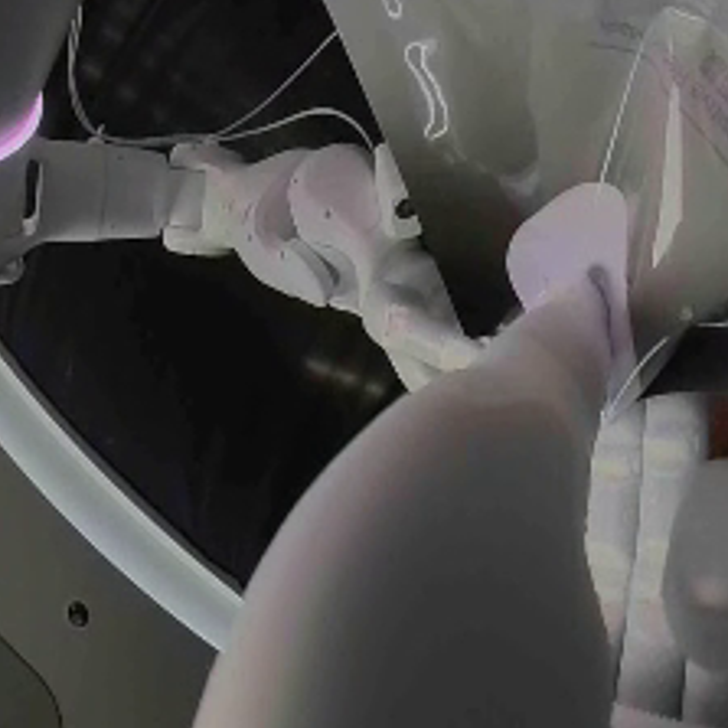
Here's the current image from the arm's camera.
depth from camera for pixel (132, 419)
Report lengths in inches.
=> 62.0 inches.
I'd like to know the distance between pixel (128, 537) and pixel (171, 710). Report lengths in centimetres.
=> It's about 55.4 centimetres.
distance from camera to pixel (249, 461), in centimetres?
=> About 158.3 centimetres.
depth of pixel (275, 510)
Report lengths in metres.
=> I'd say 1.621 metres.
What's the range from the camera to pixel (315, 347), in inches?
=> Somewhere near 57.5 inches.
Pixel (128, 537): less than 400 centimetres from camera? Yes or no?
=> Yes
